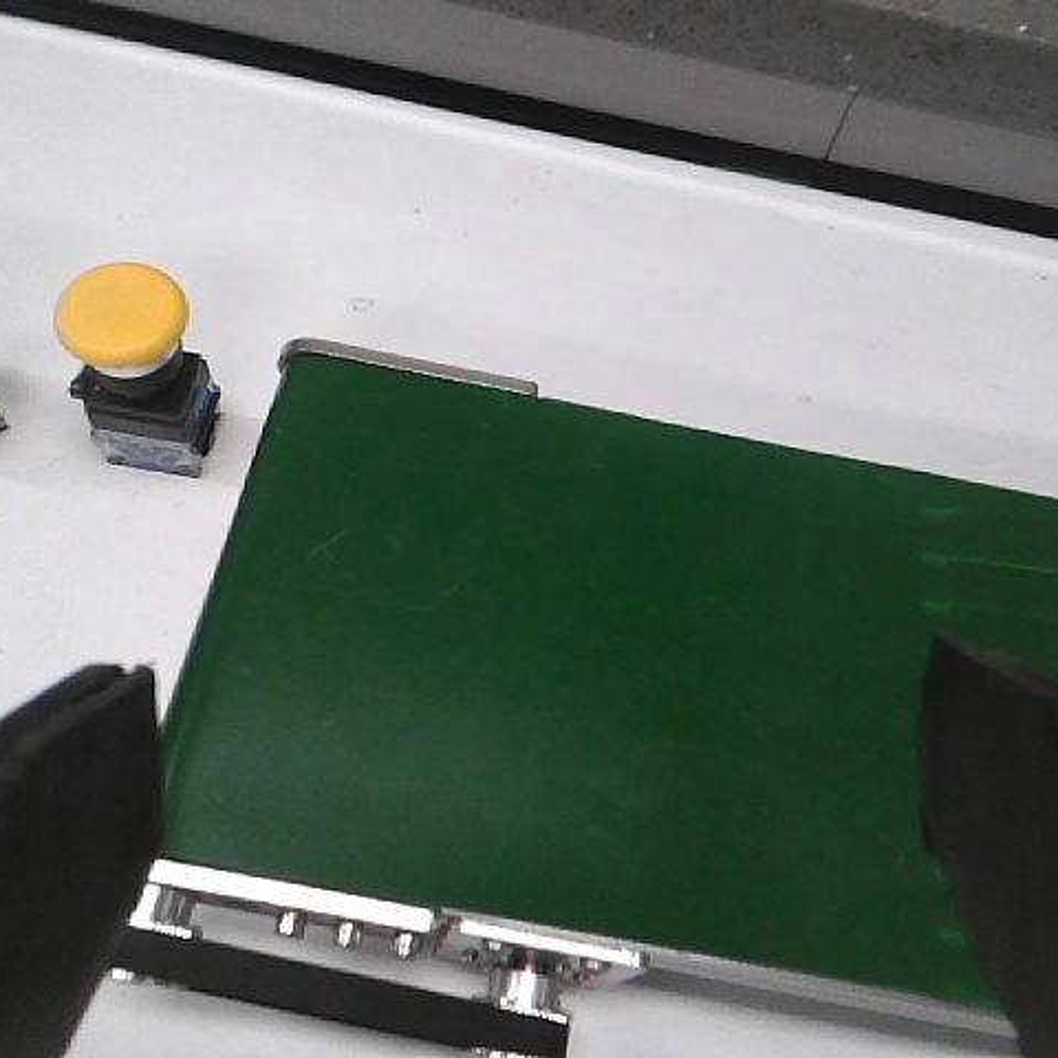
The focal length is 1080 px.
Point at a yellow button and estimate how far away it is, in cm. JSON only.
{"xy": [124, 314], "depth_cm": 32.4}
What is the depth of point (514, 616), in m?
0.299
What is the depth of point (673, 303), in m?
0.447
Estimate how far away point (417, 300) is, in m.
0.432
